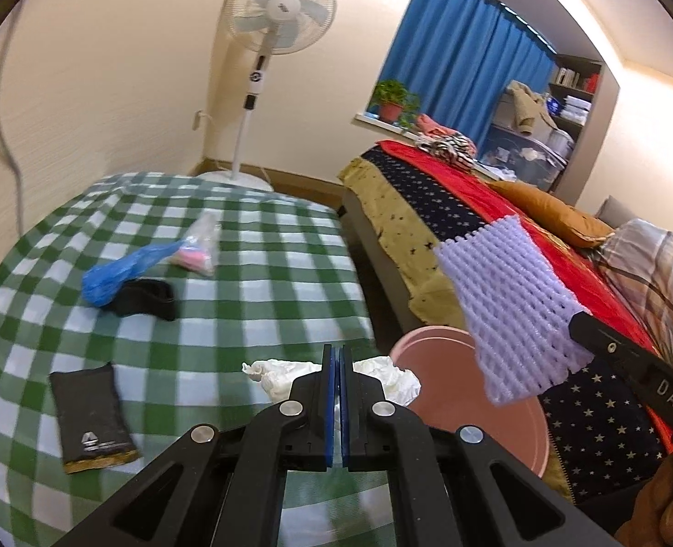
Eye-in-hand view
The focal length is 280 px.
Estimate how far from the lens point [440, 163] is.

~2.6 feet

From where the camera is, is point [301, 498] the more distant one compared to point [426, 266]? True or false?

False

What's the range from the camera to point [308, 100]?

~4.1 feet

What is the distance between the camera and point [399, 130]?

~4.7 feet

Looking at this photo, what's the depth of point [326, 132]?

~4.5 feet

Tell me the distance from the viewpoint to point [223, 135].

~4.1 feet

